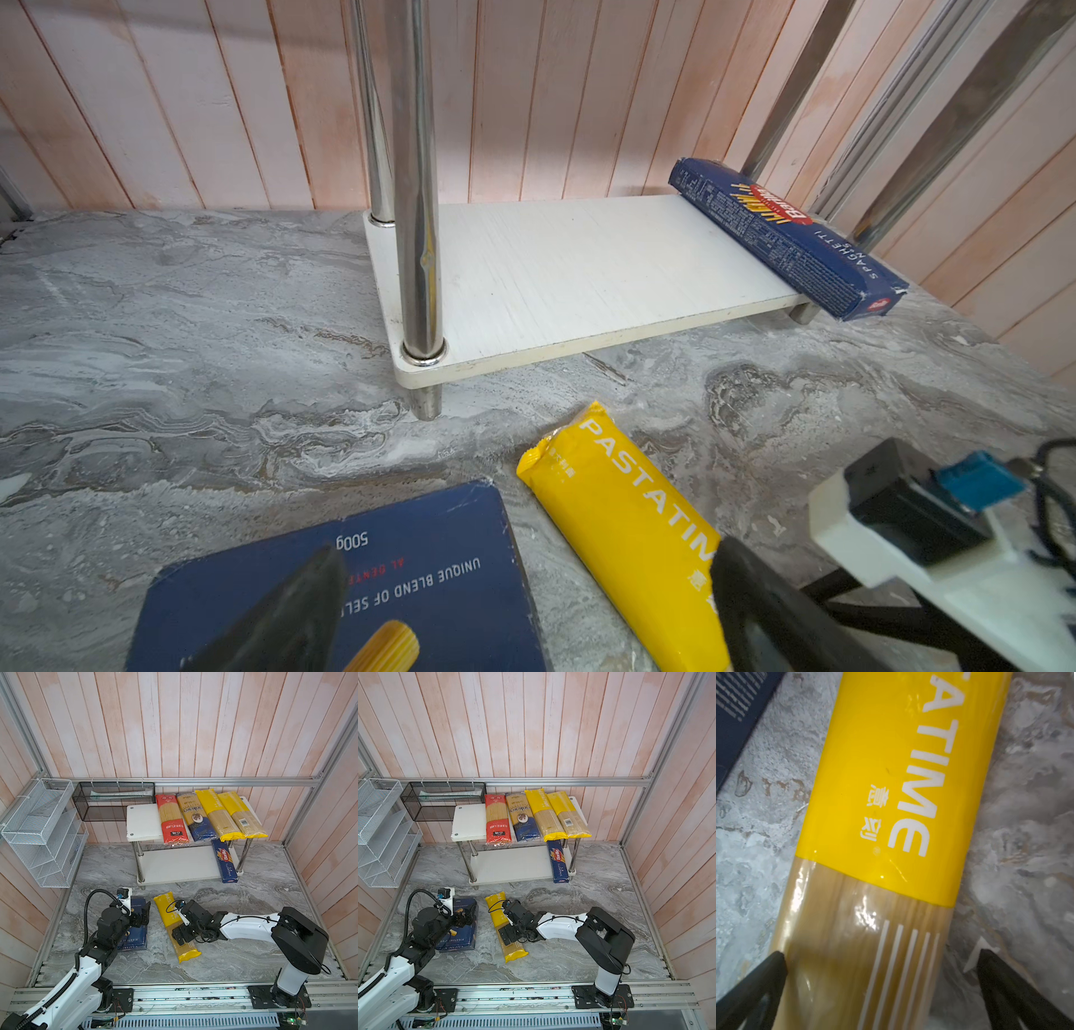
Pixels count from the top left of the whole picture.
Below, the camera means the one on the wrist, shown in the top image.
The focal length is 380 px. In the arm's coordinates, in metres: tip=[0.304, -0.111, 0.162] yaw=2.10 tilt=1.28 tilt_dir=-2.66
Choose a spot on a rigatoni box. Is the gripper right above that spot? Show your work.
Rigatoni box: at (406, 583)
Where the gripper would land: (496, 638)
Offset right in the image ≈ -0.038 m
Offset up in the image ≈ 0.016 m
Image right, in the arm's axes = (cos(yaw), sin(yaw)) = (cos(2.10), sin(2.10)) = (-0.505, 0.863)
Image up, in the arm's axes = (-sin(yaw), cos(yaw)) = (-0.863, -0.505)
Move = offset right × image right + offset up × image up = -0.038 × (-0.505, 0.863) + 0.016 × (-0.863, -0.505) = (0.005, -0.041) m
Goal = tip + move = (0.304, -0.111) + (0.005, -0.041) = (0.309, -0.152) m
Length of the move = √(0.005² + (-0.041)²) = 0.041 m
Lined up (within 0.02 m)? 0.041 ≥ 0.02, so no
